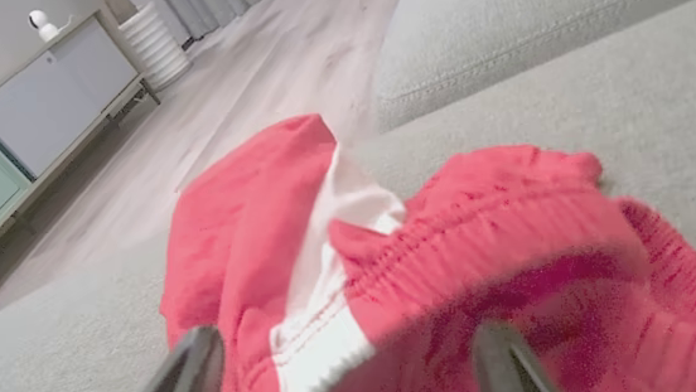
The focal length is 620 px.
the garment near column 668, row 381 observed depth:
113 millimetres
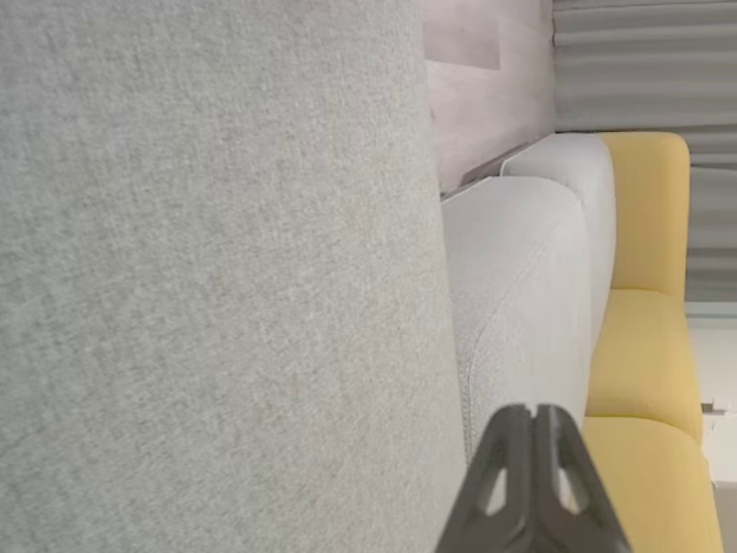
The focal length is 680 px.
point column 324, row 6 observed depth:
261 millimetres
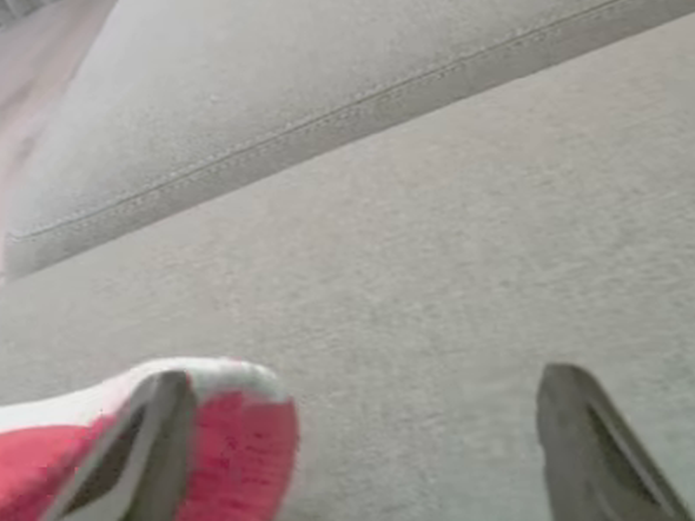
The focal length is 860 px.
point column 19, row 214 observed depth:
578 millimetres
